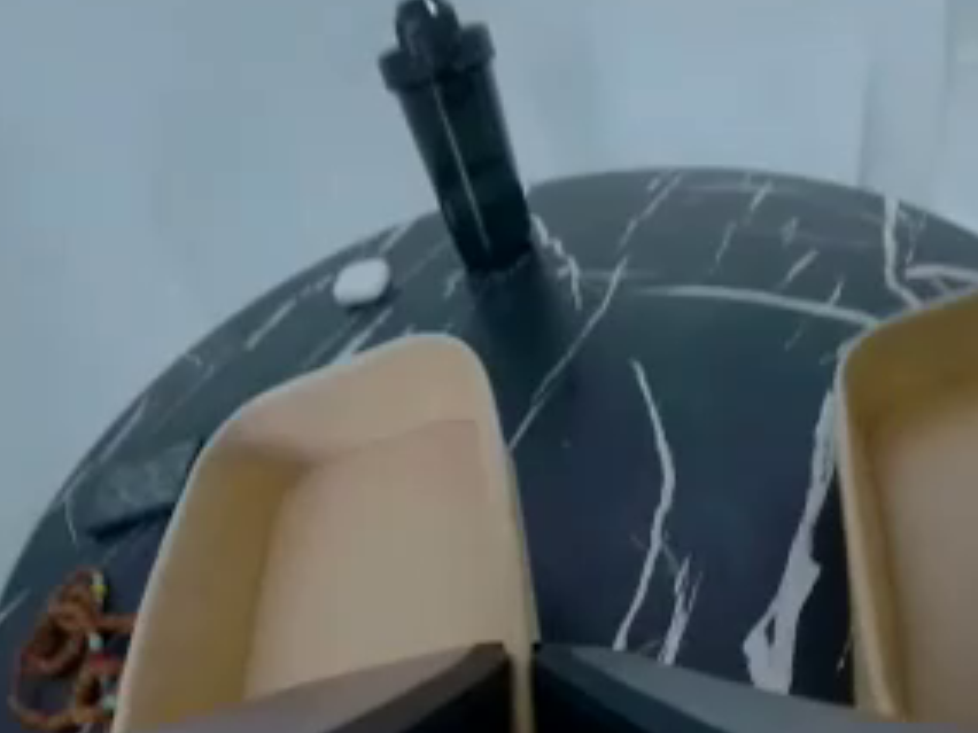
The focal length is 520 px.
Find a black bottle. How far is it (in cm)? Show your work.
Pixel: (456, 149)
Edge pixels: (414, 144), (505, 122)
Size in the image = sqrt((505 - 414)**2 + (144 - 122)**2) = 94 px
Physical size ~ 7.5 cm
Depth = focal length * physical size / size in the image = 520 * 7.5 / 94 = 41.5 cm
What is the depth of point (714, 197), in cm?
45.0
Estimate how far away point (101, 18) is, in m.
0.50
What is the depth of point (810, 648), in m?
0.17
